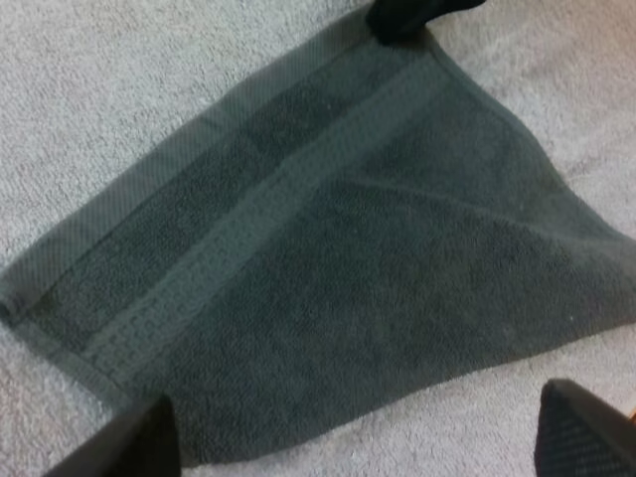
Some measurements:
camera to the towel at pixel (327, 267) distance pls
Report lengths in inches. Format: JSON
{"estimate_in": 12.1}

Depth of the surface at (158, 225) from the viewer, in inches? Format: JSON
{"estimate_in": 11.1}

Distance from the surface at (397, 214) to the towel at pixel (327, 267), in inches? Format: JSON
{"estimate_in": 2.1}

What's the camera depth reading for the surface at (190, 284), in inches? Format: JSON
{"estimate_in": 10.9}

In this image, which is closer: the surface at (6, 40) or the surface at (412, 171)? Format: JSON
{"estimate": "surface at (6, 40)"}

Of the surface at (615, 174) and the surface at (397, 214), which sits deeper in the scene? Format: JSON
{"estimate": "surface at (615, 174)"}

